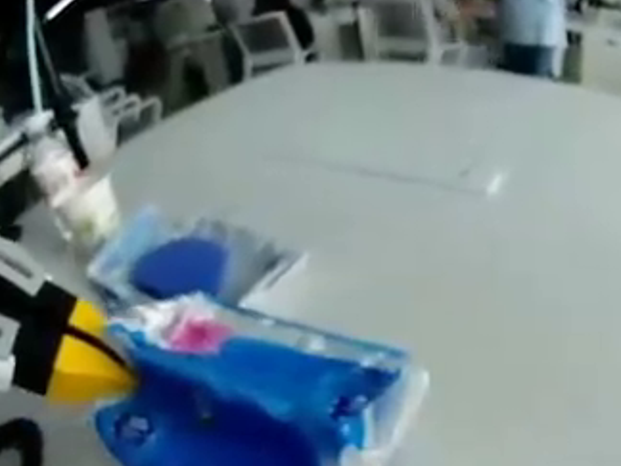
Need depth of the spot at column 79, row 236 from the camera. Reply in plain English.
Somewhere near 401mm.

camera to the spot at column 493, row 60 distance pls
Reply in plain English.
About 2421mm.

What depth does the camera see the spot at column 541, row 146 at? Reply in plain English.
466mm, roughly.

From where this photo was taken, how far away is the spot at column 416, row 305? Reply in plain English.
Somewhere near 275mm.

